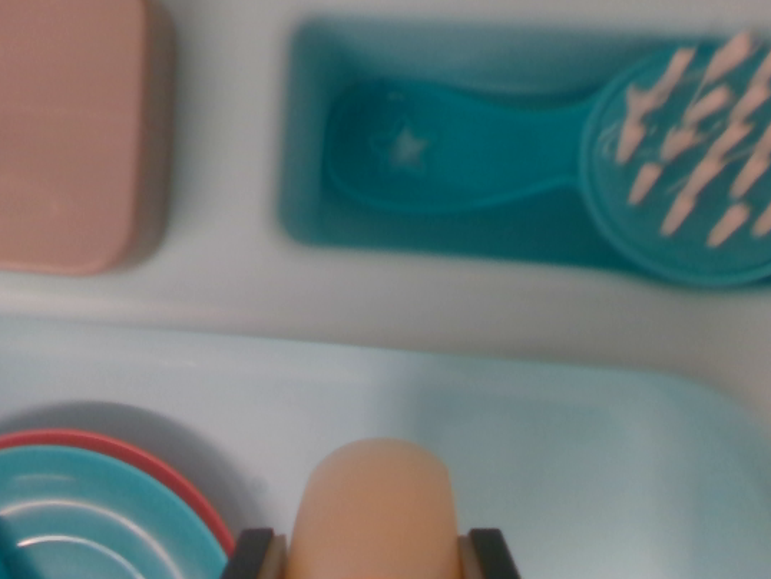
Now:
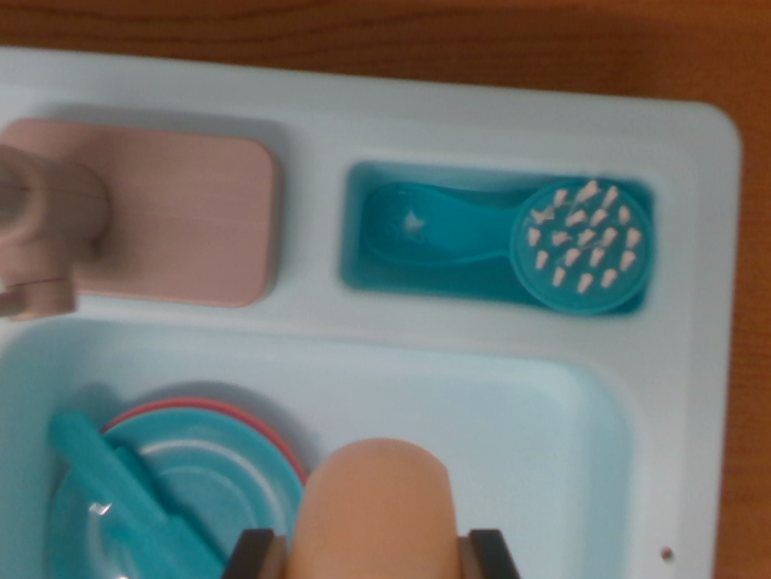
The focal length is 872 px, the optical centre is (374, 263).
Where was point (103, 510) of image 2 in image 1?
out of view
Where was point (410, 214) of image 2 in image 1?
[405, 130]
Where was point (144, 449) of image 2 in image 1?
out of view
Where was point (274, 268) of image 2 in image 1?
[161, 208]
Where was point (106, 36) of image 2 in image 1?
out of view
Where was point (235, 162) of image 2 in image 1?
[76, 5]
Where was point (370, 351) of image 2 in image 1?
[344, 354]
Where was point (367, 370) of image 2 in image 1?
[340, 382]
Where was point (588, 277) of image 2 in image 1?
[734, 213]
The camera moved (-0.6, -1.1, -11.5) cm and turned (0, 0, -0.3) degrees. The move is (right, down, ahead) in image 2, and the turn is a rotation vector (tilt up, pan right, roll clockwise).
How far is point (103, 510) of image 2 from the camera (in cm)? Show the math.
In image 1: out of view, so can't triangulate
Depth ≈ 32.0 cm
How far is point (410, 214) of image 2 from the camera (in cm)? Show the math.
In image 1: (405, 130)
Lens distortion: small
Without the rotation = (405, 130) rotated by (0, 0, 0.3) degrees = (406, 130)
Shift in y = 130 - 214 = -84 px
Pixels from centre = 130 - 263 = -133 px
Depth = (focal length · move down - pixels from centre · move ahead) / shift = (872 · (-1.1) - (-133) · (-11.5)) / (-84) = (-959.2 - 1529.5) / (-84) = -2488.7 / (-84) = 29.6 cm
